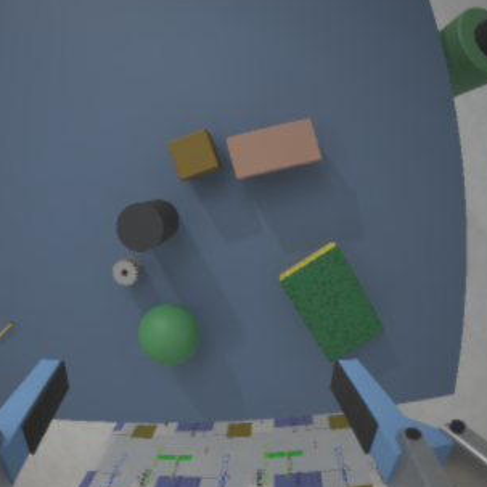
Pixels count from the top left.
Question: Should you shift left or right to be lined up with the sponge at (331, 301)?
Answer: Right, judging by the image.

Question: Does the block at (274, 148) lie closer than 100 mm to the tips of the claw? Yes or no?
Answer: No.

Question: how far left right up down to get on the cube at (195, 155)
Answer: The move is 4 mm to the left and 80 mm up.

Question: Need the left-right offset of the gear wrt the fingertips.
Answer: Probably 85 mm to the left.

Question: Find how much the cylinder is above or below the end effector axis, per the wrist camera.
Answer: The cylinder is 16 mm up.

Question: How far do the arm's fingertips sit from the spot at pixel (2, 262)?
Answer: 429 mm away.

